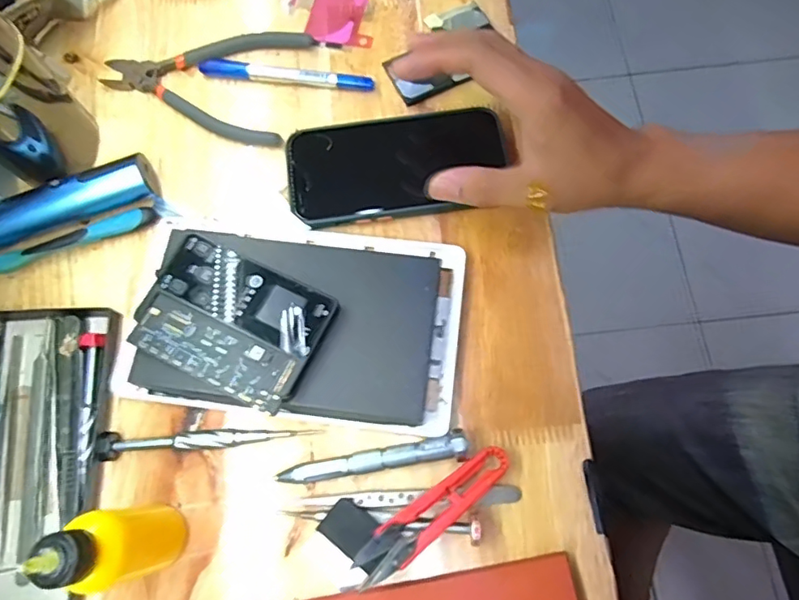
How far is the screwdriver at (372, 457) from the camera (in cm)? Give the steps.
Opposite edges: (276, 474), (469, 442)
Actual size across the line of sight ≈ 11.0 cm
Size in pixels = √((469 - 276)² + (474 - 442)²) = 196 px
Focal length ≈ 540 px
Depth = focal length · actual size / size in pixels = 540 · 11.0 / 196 = 30.3 cm
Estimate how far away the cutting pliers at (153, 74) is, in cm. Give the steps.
Opposite edges: (100, 79), (283, 143)
Actual size across the line of sight ≈ 14.6 cm
Size in pixels = √((283 - 100)² + (143 - 79)²) = 194 px
Depth = focal length · actual size / size in pixels = 540 · 14.6 / 194 = 40.6 cm
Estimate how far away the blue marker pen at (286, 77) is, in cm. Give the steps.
Opposite edges: (198, 65), (375, 84)
Actual size across the line of sight ≈ 13.4 cm
Size in pixels = √((375 - 198)² + (84 - 65)²) = 178 px
Depth = focal length · actual size / size in pixels = 540 · 13.4 / 178 = 40.7 cm
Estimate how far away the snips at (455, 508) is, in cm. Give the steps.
Opposite edges: (352, 566), (502, 448)
Actual size across the line of sight ≈ 10.4 cm
Size in pixels = √((502 - 352)² + (566 - 448)²) = 191 px
Depth = focal length · actual size / size in pixels = 540 · 10.4 / 191 = 29.4 cm
